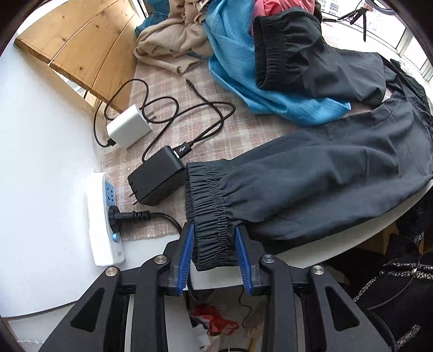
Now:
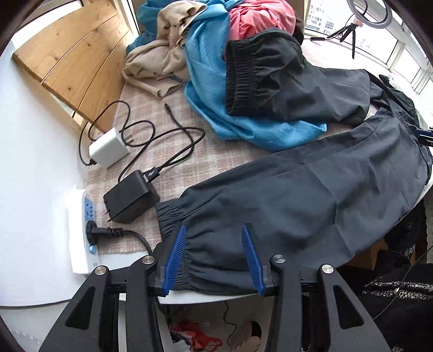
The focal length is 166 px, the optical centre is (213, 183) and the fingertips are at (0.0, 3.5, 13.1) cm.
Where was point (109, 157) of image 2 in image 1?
[129, 136]
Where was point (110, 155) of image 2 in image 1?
[130, 133]
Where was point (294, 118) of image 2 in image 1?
[321, 95]
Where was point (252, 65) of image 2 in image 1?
[281, 41]
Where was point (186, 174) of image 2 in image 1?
[217, 150]
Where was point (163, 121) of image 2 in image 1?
[186, 97]
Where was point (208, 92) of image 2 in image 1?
[237, 66]
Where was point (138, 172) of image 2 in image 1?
[168, 148]
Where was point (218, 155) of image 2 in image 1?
[249, 130]
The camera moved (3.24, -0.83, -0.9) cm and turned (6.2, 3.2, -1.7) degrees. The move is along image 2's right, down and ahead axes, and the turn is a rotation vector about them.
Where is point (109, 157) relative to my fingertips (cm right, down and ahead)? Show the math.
Same point in image 1: (129, 136)
Lens distortion: too large to triangulate
Estimated depth ≈ 22.4 cm
Right of the camera ≈ -16.6 cm
Down from the camera ≈ -4.2 cm
From the fingertips = (right, down, depth) − fingertips = (-16.6, -4.2, 22.4) − (0.0, 3.5, 13.1) = (-16.6, -7.7, 9.3) cm
If I closed now, would that point be between the fingertips? no
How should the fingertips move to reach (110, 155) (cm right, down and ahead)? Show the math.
Same point in image 1: (130, 133)
Lens distortion: too large to triangulate
Estimated depth ≈ 22.3 cm
Right of the camera ≈ -16.3 cm
Down from the camera ≈ -4.5 cm
From the fingertips = (right, down, depth) − fingertips = (-16.3, -4.5, 22.3) − (0.0, 3.5, 13.1) = (-16.3, -8.0, 9.2) cm
If I closed now, would that point be between the fingertips? no
